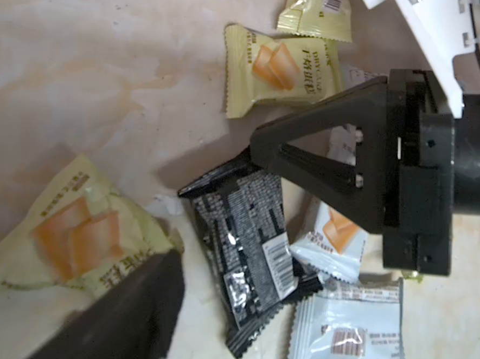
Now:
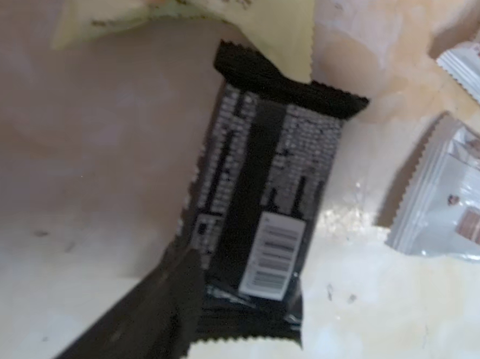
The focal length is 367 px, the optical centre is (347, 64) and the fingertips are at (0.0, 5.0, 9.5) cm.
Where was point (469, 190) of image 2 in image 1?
[333, 316]
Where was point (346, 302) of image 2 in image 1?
out of view
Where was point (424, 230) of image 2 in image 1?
out of view
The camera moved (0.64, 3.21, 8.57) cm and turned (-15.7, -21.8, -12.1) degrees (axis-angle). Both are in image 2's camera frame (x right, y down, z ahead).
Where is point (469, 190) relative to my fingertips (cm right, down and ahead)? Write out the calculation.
Match in image 1: (333, 316)
Lens distortion: small, but non-square pixels can throw off triangulation
Depth ≈ 14.3 cm
Right of the camera ≈ 4.8 cm
Down from the camera ≈ 4.6 cm
From the fingertips = (right, down, depth) - fingertips = (4.8, 4.6, 14.3) - (0.0, 5.0, 9.5) = (4.8, -0.4, 4.8) cm
Would closing now pinch that exact spot? no
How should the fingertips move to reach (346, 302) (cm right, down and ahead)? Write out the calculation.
Match in image 1: out of view, so can't triangulate
Depth ≈ 14.7 cm
Right of the camera ≈ 0.0 cm
Down from the camera ≈ 9.0 cm
From the fingertips = (right, down, depth) - fingertips = (0.0, 9.0, 14.7) - (0.0, 5.0, 9.5) = (0.0, 4.0, 5.2) cm
Would closing now pinch that exact spot? no
